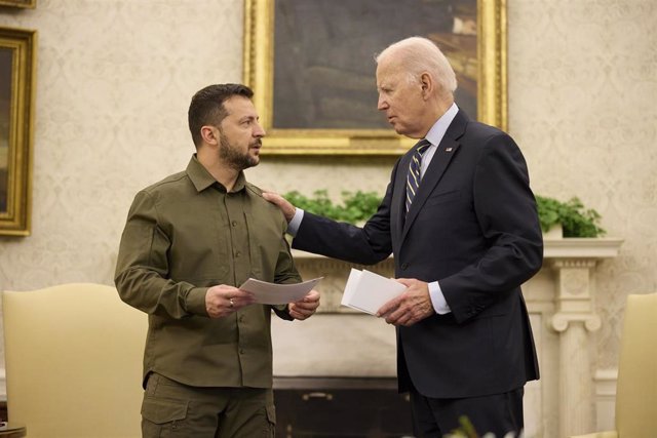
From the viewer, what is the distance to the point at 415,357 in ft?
9.23

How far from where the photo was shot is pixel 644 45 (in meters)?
5.46

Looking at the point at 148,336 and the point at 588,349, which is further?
the point at 588,349

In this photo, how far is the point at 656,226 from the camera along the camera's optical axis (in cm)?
538

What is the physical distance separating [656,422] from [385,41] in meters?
2.89

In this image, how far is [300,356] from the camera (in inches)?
209

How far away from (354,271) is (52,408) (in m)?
1.41

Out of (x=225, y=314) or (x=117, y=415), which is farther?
(x=117, y=415)

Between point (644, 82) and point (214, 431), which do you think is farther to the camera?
point (644, 82)

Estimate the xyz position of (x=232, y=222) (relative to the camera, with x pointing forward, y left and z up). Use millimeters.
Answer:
(2805, 300, -10)

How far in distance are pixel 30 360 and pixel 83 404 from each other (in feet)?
0.86

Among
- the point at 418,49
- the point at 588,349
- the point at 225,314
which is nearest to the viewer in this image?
the point at 225,314

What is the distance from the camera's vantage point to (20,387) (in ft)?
11.1

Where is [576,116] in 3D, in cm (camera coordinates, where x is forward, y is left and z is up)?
(546, -151, 63)

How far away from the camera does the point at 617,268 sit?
17.7 ft

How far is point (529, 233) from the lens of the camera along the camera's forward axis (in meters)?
2.74

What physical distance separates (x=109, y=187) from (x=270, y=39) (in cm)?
134

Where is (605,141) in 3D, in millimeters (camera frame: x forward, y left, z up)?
(5426, -1675, 472)

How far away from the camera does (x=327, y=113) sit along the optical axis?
5453 millimetres

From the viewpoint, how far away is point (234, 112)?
9.67 feet

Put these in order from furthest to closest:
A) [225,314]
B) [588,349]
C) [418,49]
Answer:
[588,349]
[418,49]
[225,314]

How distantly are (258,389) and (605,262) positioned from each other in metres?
3.25

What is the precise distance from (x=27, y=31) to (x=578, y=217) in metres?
3.43
